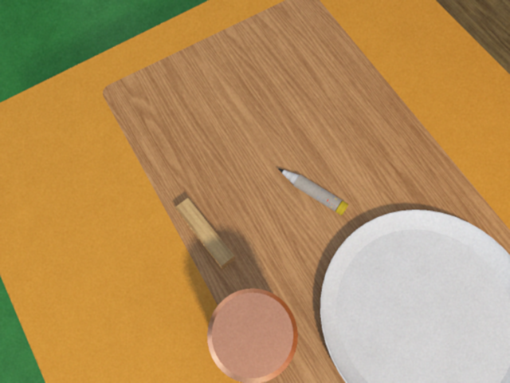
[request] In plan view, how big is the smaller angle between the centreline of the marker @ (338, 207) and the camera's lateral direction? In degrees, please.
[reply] 35°
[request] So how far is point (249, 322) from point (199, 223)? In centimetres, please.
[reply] 15.6 cm
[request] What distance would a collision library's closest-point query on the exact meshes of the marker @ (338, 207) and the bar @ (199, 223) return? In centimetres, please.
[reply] 10.4 cm
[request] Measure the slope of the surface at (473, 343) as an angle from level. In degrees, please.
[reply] 0°
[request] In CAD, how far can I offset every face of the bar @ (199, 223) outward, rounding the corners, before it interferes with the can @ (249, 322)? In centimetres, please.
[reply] 4.4 cm
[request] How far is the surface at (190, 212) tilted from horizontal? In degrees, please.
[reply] 0°
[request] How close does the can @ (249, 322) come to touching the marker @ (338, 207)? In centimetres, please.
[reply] 12.8 cm
